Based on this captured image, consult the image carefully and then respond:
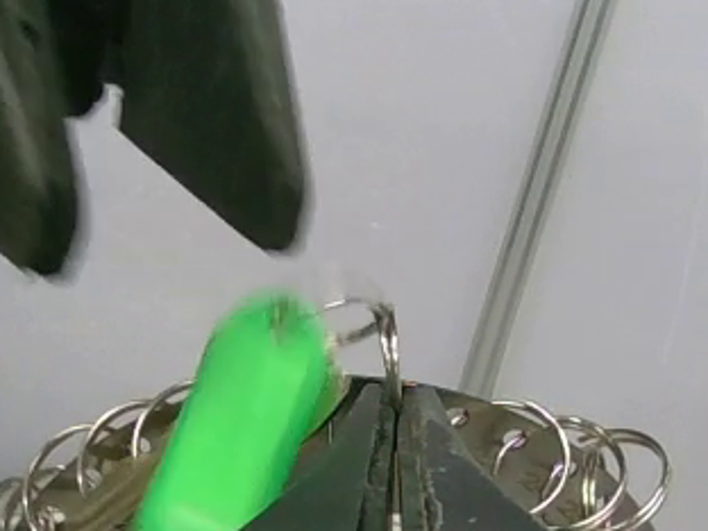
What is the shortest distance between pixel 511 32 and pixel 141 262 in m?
0.45

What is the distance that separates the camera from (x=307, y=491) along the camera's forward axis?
0.10 meters

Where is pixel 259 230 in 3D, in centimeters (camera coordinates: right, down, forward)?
(-1.5, -0.5, 14.2)

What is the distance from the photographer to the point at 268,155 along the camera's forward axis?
5.50 inches

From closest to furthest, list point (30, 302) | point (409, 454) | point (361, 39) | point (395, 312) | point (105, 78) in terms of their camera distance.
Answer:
point (409, 454), point (105, 78), point (30, 302), point (361, 39), point (395, 312)

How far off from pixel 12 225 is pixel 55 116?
15 mm

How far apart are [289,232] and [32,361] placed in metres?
0.74

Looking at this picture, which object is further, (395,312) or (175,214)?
(395,312)

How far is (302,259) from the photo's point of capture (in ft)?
3.00

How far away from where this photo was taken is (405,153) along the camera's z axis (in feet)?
3.03

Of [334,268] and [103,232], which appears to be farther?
[334,268]

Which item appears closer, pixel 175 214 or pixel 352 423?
pixel 352 423

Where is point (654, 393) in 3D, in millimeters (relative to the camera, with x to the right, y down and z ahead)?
(298, 127, 862)

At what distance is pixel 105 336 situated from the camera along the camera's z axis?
0.84 m

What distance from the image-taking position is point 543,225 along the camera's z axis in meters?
1.01

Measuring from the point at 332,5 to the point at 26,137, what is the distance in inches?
29.64

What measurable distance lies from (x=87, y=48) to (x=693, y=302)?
75.1cm

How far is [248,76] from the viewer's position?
14.4 centimetres

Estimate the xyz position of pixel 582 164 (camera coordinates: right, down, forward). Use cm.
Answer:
(25.0, -11.0, 96.5)

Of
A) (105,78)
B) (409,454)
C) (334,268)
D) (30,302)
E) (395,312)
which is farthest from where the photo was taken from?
(395,312)

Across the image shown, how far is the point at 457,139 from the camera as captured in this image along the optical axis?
94.8 cm

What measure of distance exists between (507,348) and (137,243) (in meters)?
0.46

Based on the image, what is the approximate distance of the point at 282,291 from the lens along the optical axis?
0.92 metres
